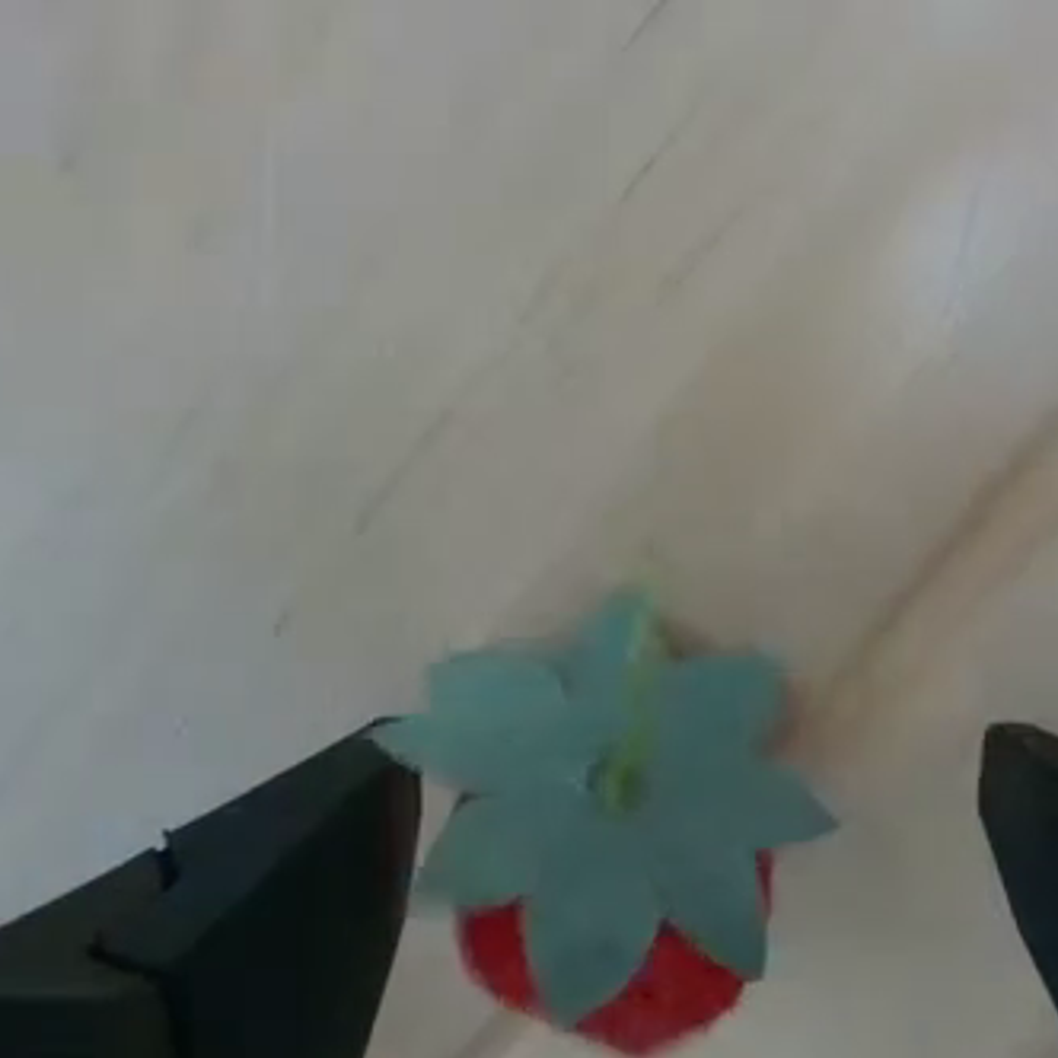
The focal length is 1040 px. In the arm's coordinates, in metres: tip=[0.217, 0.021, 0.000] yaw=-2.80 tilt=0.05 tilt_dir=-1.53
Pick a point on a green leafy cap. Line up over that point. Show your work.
Green leafy cap: at (610, 836)
Spot straight below the gripper: (706, 762)
Error right in the image ≈ -0.011 m
Error up in the image ≈ -0.001 m
Image right, in the arm's axes = (cos(yaw), sin(yaw)) = (cos(-2.80), sin(-2.80)) = (-0.942, -0.335)
Image up, in the arm's axes = (-sin(yaw), cos(yaw)) = (0.335, -0.942)
Move = error right × image right + error up × image up = -0.011 × (-0.942, -0.335) + (-0.001) × (0.335, -0.942) = (0.010, 0.005) m
Target = tip + move = (0.217, 0.021) + (0.010, 0.005) = (0.227, 0.026) m
Length of the move = √(0.010² + 0.005²) = 0.011 m
Lined up before moving (within 0.02 m)? 0.011 < 0.02, so yes
